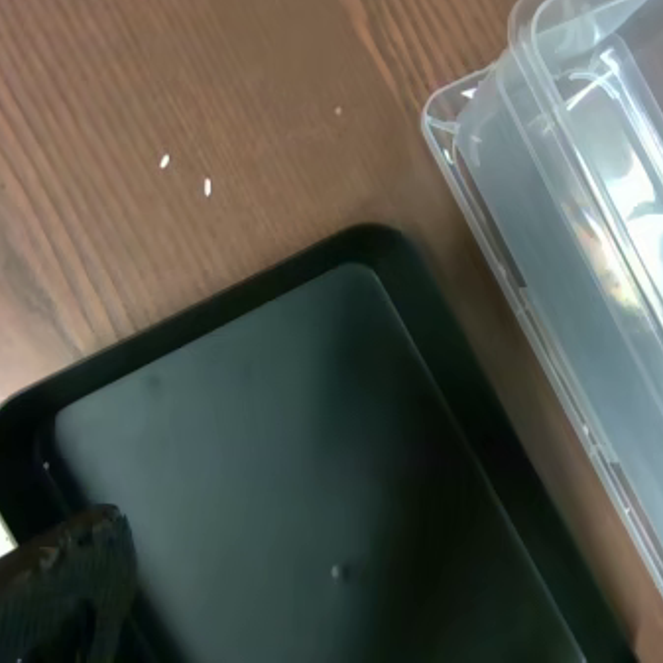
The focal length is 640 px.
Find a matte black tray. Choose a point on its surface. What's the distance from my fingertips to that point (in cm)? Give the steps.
Where the fingertips would meet: pixel (399, 536), depth ≈ 9.5 cm
Matte black tray: pixel (286, 427), depth ≈ 29.2 cm
Ahead = object depth - fingertip depth = 29.2 - 9.5 = 19.7 cm
Right of the fingertips ≈ -5.4 cm
Down from the fingertips ≈ 2.0 cm
Straight-line distance = √(ahead² + right² + down²) = √(19.7² + (-5.4)² + 2.0²) = 20.5 cm
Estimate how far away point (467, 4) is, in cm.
35.2
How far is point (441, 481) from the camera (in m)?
0.312
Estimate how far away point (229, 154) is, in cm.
30.2
